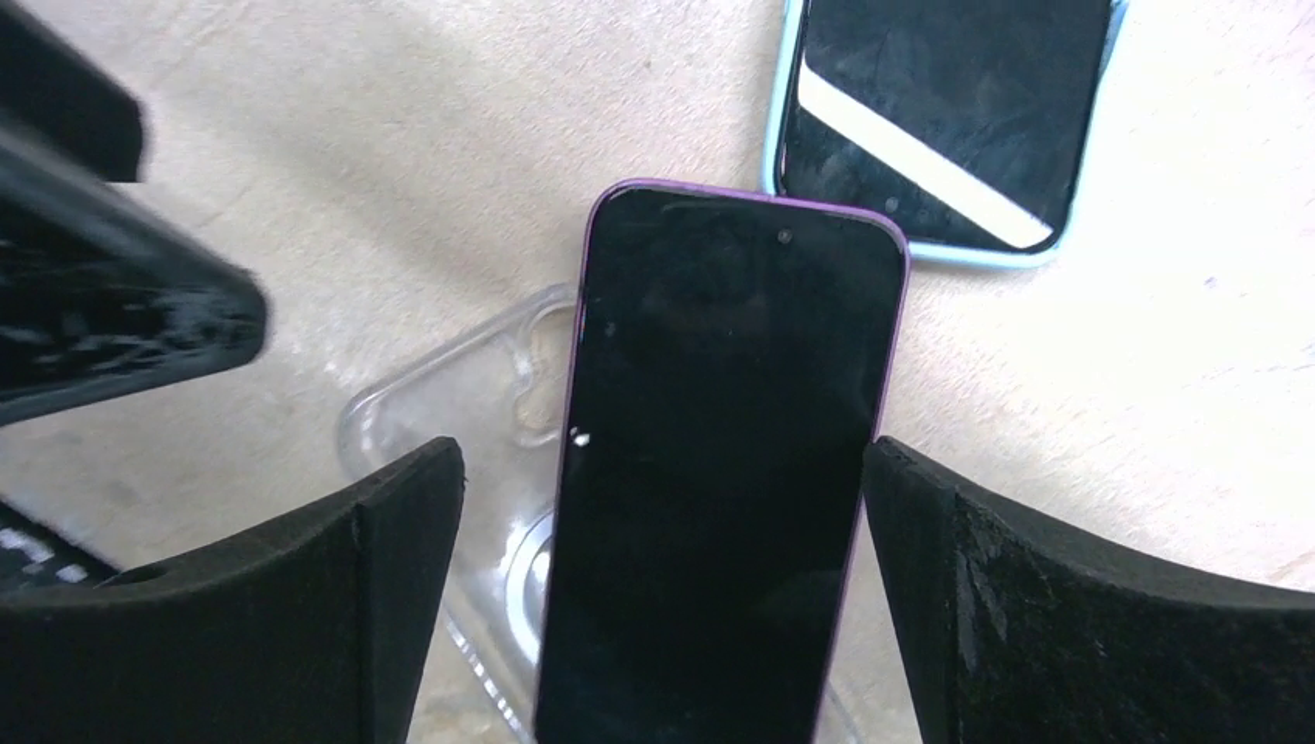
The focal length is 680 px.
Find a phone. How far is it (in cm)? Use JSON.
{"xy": [742, 285], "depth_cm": 14.3}
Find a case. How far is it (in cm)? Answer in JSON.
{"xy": [481, 394], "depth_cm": 17.1}
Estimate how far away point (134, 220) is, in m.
0.072
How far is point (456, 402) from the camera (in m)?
0.171
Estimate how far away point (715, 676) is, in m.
0.162
